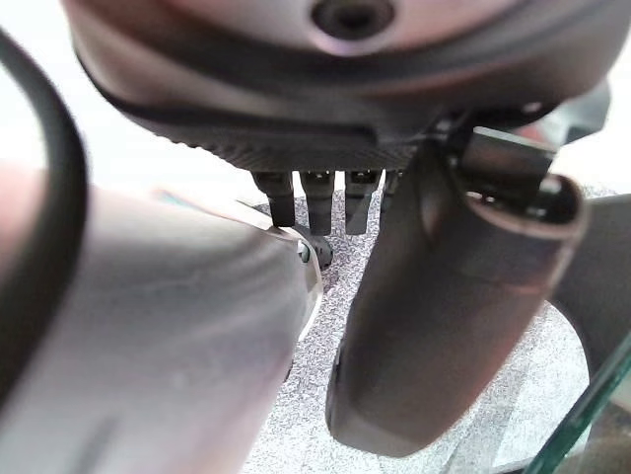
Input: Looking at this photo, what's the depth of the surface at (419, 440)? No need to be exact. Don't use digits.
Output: ten centimetres
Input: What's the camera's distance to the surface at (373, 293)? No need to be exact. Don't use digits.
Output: eight centimetres
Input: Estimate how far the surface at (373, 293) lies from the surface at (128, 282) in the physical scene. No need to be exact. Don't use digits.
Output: six centimetres
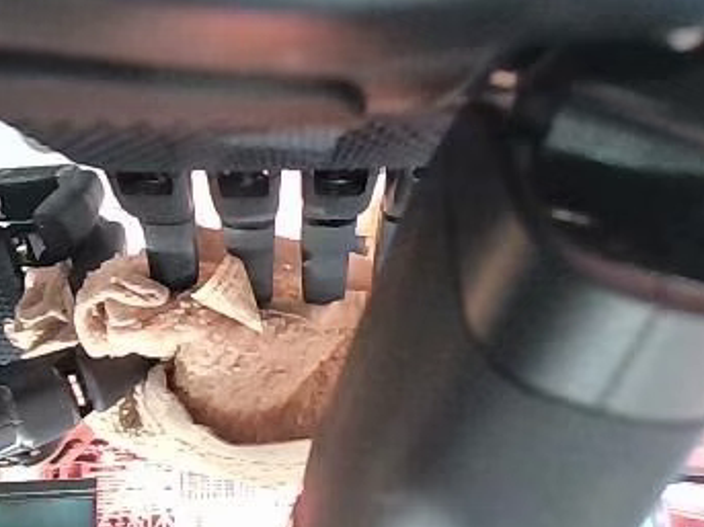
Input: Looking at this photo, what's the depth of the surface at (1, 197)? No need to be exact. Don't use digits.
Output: twenty-three centimetres
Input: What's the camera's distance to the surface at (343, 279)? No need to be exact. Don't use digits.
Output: eighteen centimetres
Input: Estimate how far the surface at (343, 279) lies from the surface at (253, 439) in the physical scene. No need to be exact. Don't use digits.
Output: seven centimetres
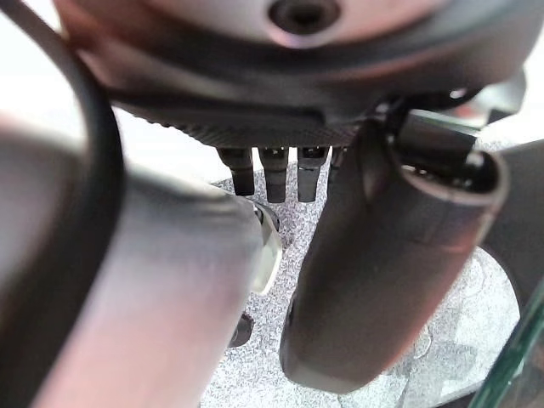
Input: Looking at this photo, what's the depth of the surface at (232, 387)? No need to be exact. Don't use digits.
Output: fifty-four centimetres
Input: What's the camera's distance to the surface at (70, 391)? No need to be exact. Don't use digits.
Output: six centimetres
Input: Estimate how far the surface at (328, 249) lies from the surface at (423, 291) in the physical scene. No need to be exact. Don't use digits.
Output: three centimetres
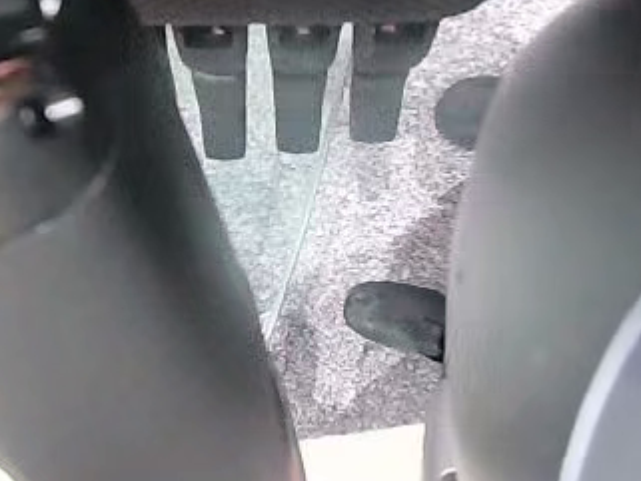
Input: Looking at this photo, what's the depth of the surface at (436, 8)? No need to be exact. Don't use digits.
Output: eight centimetres
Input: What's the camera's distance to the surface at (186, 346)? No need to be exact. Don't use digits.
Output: eight centimetres
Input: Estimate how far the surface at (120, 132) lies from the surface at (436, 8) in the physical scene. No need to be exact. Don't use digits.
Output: four centimetres
